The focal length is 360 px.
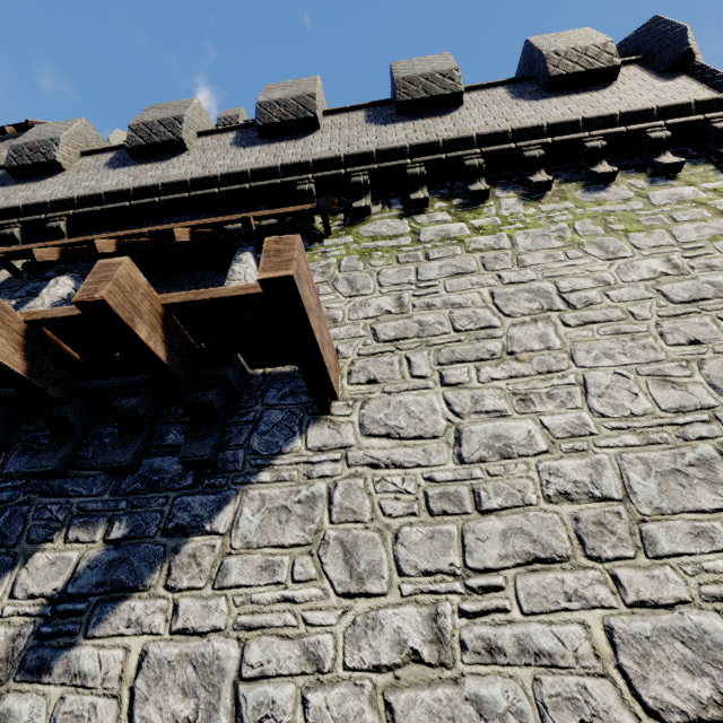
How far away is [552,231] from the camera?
537cm

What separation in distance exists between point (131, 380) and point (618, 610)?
16.3ft

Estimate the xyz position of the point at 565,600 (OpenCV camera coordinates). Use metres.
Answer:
(1.53, 1.80, 2.72)

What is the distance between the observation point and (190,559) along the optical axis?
326 centimetres

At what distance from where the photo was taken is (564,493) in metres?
3.17

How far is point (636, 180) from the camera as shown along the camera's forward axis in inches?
231

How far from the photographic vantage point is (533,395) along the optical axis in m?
3.78

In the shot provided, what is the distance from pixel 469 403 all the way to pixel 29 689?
442 centimetres

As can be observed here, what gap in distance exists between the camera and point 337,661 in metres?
2.68

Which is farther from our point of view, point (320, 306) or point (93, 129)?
point (93, 129)

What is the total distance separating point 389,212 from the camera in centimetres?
628

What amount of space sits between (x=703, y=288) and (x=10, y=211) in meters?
11.9

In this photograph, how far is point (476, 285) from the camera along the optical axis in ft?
16.1

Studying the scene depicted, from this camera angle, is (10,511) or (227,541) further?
(10,511)

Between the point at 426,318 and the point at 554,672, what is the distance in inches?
138

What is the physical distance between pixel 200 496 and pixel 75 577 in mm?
1226

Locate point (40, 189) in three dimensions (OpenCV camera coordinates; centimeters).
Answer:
(-701, -376, 788)

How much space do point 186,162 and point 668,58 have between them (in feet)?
32.4

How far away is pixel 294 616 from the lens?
2.89 meters

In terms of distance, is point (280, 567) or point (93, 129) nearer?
point (280, 567)

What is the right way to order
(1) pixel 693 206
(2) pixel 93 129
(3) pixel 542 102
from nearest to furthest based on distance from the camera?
(1) pixel 693 206
(3) pixel 542 102
(2) pixel 93 129

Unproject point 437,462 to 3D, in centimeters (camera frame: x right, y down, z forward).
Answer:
(74, 98, 349)

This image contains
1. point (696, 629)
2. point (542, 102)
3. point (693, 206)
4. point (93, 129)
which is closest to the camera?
point (696, 629)
